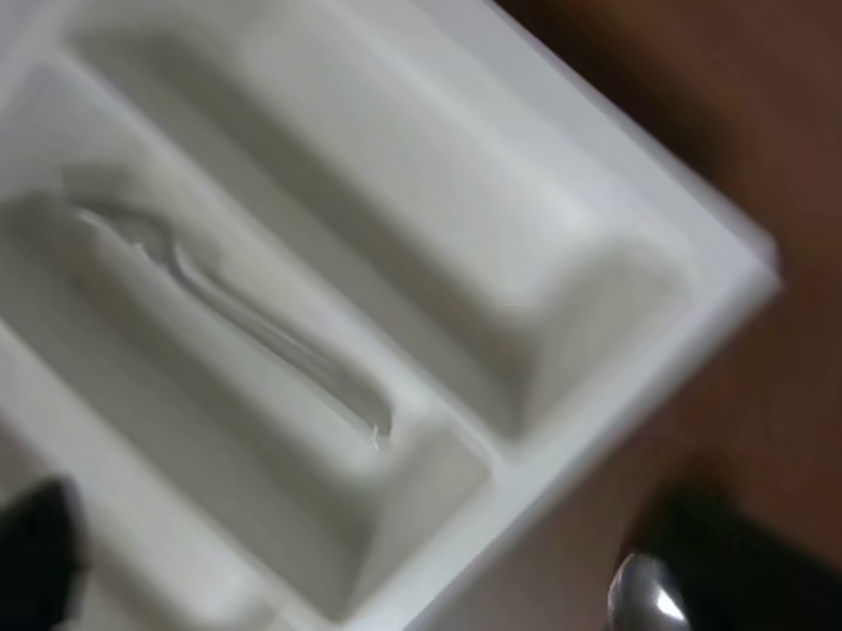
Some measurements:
Input: What forward advance puts the fingertips level with the big silver metal spoon at pixel (645, 600)? In cm, please.
Output: 12.5 centimeters
Input: How far is the big silver metal spoon at pixel (645, 600) displaced sideways from the gripper fingers? In cm, please.
Output: right: 12.5 centimeters
Input: In this wrist-cam shot, should you move up or down to point straight at the big silver metal spoon at pixel (645, 600)?
Output: down
